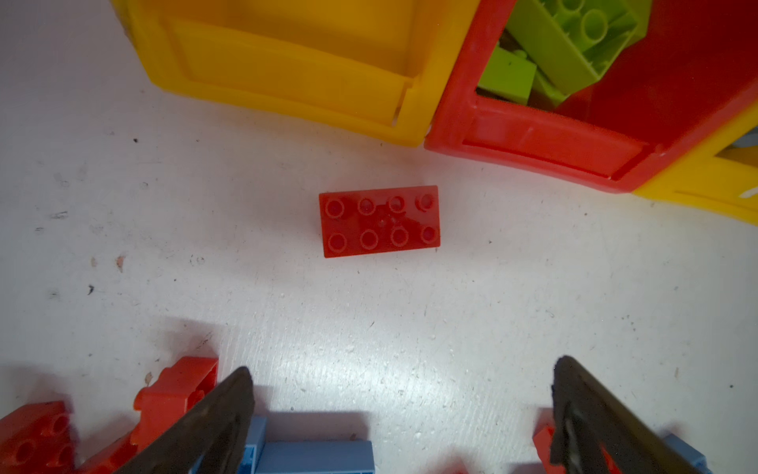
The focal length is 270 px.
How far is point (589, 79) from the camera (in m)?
0.121
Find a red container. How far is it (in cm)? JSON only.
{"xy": [680, 83], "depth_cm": 12.2}
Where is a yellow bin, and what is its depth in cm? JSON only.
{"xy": [348, 64], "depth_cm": 10.8}
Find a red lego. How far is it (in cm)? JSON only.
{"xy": [375, 221], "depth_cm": 14.2}
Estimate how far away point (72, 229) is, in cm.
13.8
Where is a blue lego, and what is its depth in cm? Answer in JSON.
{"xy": [309, 456], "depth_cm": 15.1}
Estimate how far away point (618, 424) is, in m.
0.061
